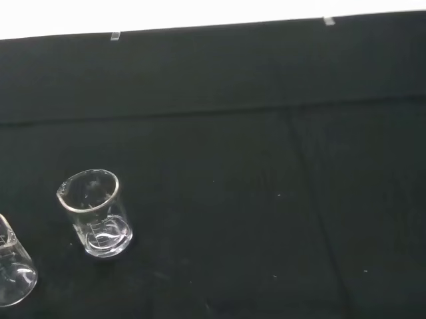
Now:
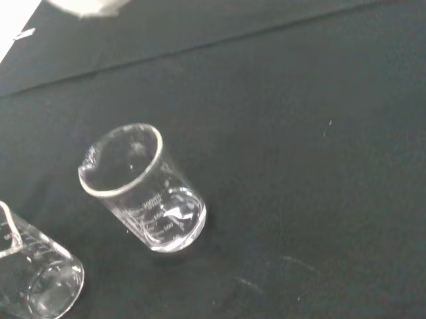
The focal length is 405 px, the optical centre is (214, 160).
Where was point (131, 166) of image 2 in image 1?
[86, 196]
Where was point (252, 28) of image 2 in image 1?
[165, 111]
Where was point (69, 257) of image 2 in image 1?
[30, 259]
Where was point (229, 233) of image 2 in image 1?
[148, 247]
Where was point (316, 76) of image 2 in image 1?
[207, 151]
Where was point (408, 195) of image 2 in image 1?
[254, 228]
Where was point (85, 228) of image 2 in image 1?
[33, 241]
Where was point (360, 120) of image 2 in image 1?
[232, 183]
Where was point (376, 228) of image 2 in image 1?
[236, 245]
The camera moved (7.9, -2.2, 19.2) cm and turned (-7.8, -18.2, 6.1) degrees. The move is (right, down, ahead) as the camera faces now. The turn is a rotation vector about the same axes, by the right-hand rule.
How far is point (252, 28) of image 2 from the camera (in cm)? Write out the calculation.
Match in image 1: (165, 111)
Lens distortion: small
Corrected for the turn = (165, 111) rotated by (7.8, 18.2, -6.1) degrees = (287, 51)
Shift in x = 287 - 252 = 35 px
Pixels from centre = 287 - 214 = 73 px
Depth = (focal length × move right - pixels from centre × move ahead) / shift = (405 × 7.9 - 73 × 19.2) / 35 = (3199.5 - 1401.6) / 35 = 1797.9 / 35 = 51.4 cm
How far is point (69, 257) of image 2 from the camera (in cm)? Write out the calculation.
Match in image 1: (30, 259)
Lens distortion: small
Corrected for the turn = (30, 259) rotated by (7.8, 18.2, -6.1) degrees = (180, 207)
Shift in x = 180 - 69 = 111 px
Pixels from centre = 180 - 214 = -34 px
Depth = (focal length × move right - pixels from centre × move ahead) / shift = (405 × 7.9 - (-34) × 19.2) / 111 = (3199.5 - (-652.8)) / 111 = 3852.3 / 111 = 34.7 cm
